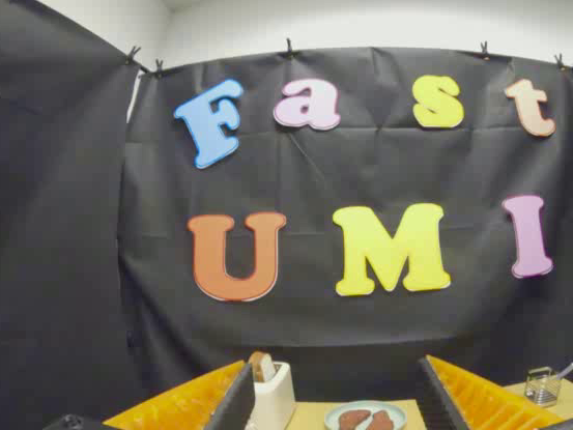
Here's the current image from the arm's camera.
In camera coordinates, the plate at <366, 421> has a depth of 0.639 meters.
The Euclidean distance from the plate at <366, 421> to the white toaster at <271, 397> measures 0.246 meters.
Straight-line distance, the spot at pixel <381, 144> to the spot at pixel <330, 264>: 0.474 meters.
